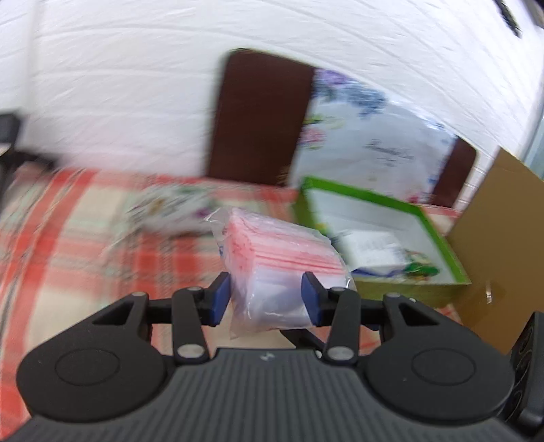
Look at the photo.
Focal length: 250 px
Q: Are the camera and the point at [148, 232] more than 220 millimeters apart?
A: yes
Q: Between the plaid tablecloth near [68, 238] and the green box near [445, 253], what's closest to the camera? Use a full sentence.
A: Between the plaid tablecloth near [68, 238] and the green box near [445, 253], the lens is nearest to the plaid tablecloth.
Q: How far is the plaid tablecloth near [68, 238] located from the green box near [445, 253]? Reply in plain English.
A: Straight-line distance, the plaid tablecloth near [68, 238] to the green box near [445, 253]: 596 millimeters.
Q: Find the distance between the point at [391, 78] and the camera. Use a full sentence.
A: The distance between the lens and the point at [391, 78] is 435 millimeters.
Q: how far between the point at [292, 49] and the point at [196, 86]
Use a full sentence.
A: The distance of the point at [292, 49] from the point at [196, 86] is about 177 millimeters.
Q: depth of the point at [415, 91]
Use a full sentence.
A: The point at [415, 91] appears at a camera distance of 463 millimeters.
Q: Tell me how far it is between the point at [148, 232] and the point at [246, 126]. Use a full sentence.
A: From the point at [148, 232] to the point at [246, 126] it is 245 millimeters.
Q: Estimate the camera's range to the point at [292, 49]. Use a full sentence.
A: By my estimate, the point at [292, 49] is 368 millimeters from the camera.
